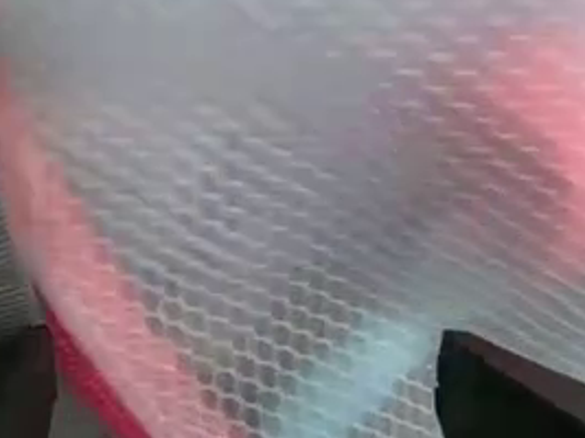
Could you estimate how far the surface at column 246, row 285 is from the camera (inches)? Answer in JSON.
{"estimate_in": 4.5}
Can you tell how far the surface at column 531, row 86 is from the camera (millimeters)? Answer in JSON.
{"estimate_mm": 142}
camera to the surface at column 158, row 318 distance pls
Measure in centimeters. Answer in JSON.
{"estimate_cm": 10.8}
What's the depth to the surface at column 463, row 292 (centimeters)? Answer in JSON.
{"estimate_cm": 13.6}
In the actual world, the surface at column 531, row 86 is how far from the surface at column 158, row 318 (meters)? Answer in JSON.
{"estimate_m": 0.084}
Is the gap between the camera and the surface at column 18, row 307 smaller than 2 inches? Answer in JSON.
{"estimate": false}
